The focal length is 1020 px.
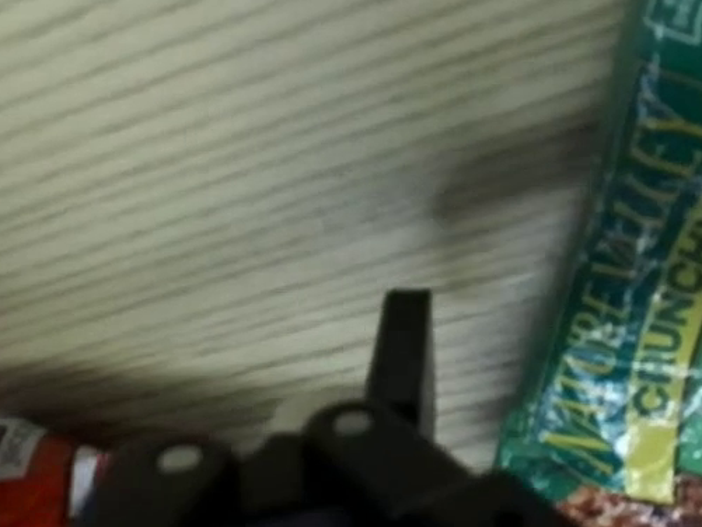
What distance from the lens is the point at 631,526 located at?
0.157 metres

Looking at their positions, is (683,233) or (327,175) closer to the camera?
(683,233)

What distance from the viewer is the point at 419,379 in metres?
0.134

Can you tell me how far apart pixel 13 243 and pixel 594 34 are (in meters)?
0.114

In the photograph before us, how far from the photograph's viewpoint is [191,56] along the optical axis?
0.169m

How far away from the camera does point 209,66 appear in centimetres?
16.9

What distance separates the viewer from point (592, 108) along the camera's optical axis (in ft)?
0.504

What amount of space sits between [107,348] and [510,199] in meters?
0.086

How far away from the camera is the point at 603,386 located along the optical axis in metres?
0.150

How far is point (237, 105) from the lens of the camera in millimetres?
171

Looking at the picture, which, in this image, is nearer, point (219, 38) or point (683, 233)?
point (683, 233)

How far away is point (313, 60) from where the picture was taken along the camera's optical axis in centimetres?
16.3

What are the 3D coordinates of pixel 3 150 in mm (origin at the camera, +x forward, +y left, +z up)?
(189, 60, 20)

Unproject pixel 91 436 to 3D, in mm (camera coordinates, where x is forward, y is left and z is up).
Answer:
(218, 52, -35)

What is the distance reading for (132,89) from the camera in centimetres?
17.5

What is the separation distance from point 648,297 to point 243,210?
2.90 inches

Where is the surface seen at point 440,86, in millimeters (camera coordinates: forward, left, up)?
(159, -14, 28)

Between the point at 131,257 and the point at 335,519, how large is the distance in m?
0.092

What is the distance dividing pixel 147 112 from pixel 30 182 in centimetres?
2.9

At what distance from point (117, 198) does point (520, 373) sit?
0.078 m
